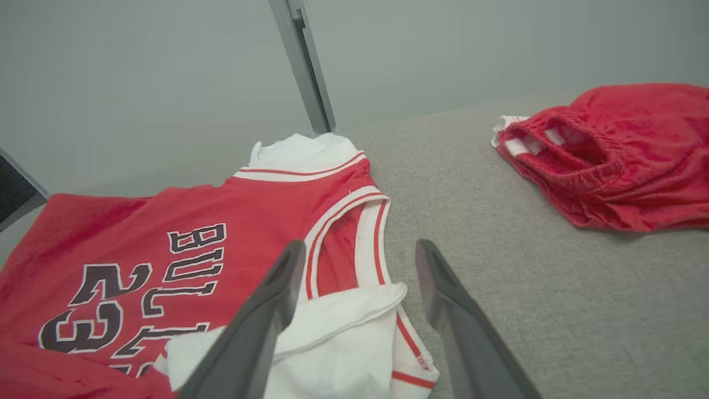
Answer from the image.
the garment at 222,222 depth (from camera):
25.9 centimetres
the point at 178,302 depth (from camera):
20.6 centimetres
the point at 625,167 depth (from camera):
16.6 centimetres
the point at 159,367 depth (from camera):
16.7 centimetres
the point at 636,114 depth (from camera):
20.9 centimetres
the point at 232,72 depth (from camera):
66.8 centimetres
